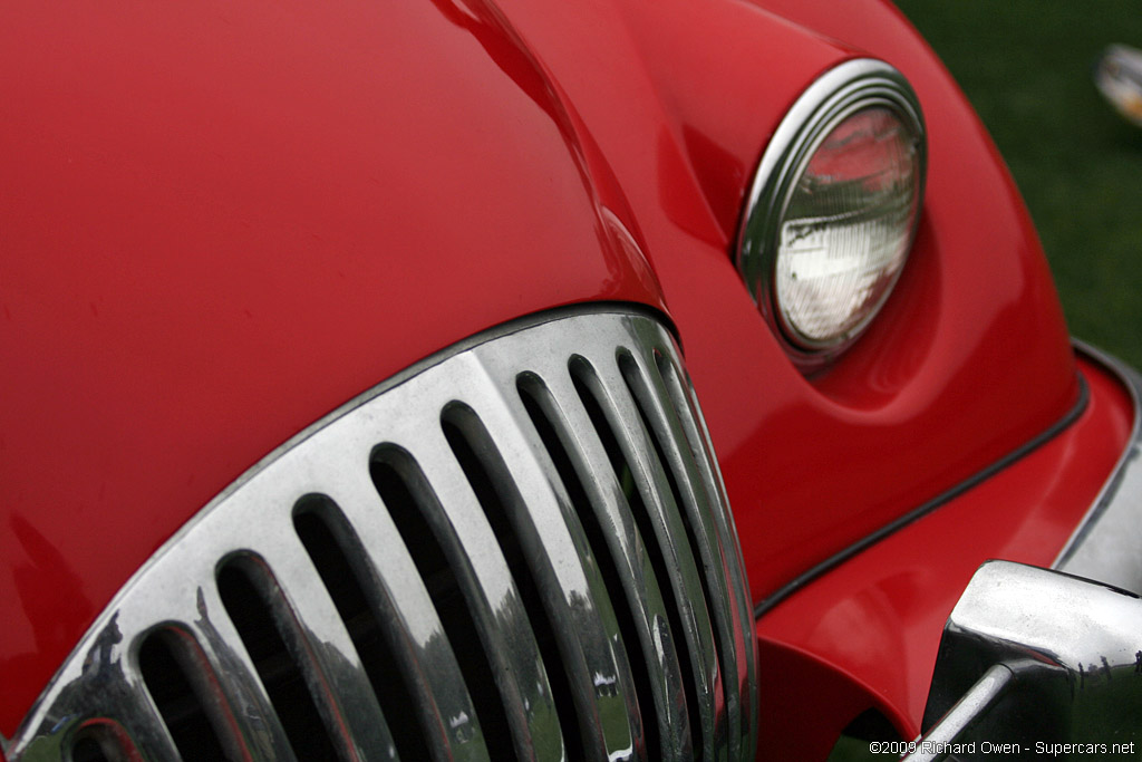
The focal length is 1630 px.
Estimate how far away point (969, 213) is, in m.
1.14
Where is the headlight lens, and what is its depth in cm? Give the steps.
Location: (835, 208)
Edges: (794, 359), (873, 61)
Apparent size = √((873 − 794)² + (359 − 61)²) = 308 px
Actual size ≈ 19.7 cm
Distance = focal length × actual size ÷ apparent size = 1630 × 19.7 ÷ 308 = 104.3 cm
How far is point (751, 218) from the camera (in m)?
1.02
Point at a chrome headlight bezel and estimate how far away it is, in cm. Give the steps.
Location: (793, 165)
Edges: (772, 330), (861, 58)
Apparent size = √((861 − 772)² + (330 − 58)²) = 286 px
Actual size ≈ 18.1 cm
Distance = focal length × actual size ÷ apparent size = 1630 × 18.1 ÷ 286 = 103.2 cm
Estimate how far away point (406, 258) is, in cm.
79.3
